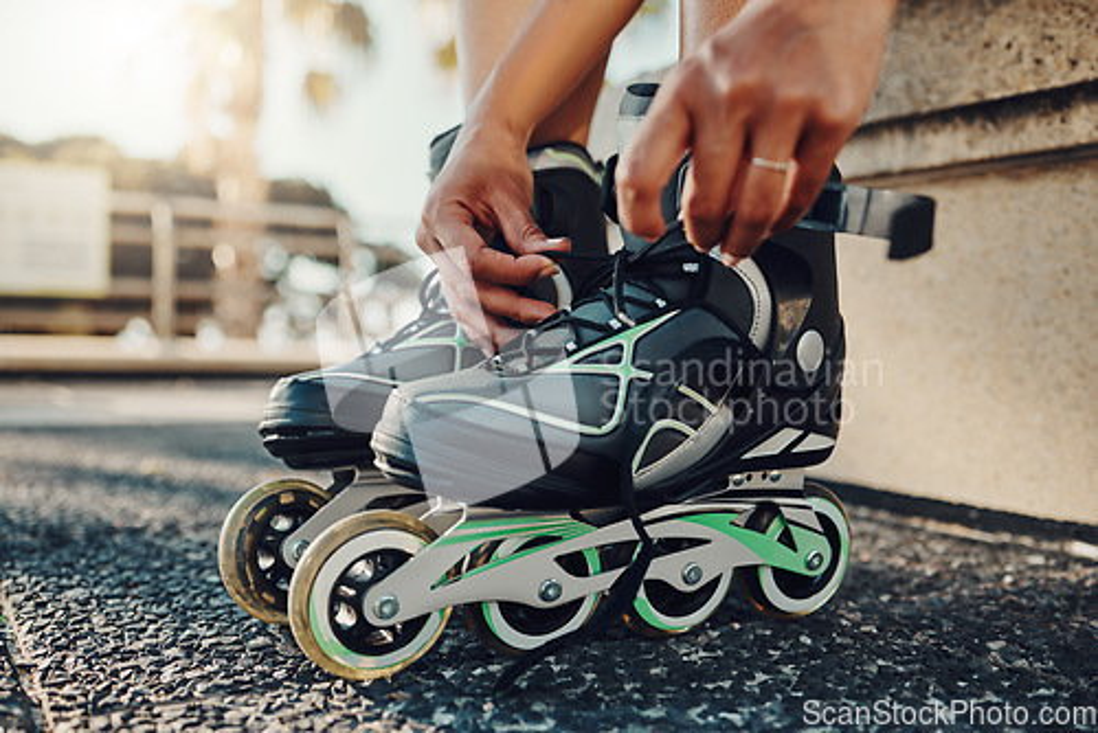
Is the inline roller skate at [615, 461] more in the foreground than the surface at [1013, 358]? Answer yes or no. Yes
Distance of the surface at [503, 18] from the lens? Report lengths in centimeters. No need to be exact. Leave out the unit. 79
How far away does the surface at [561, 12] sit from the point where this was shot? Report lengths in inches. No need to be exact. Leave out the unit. 27
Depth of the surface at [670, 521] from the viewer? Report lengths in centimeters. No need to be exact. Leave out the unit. 67
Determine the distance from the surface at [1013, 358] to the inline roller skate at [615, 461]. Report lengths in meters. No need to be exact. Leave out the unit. 0.38
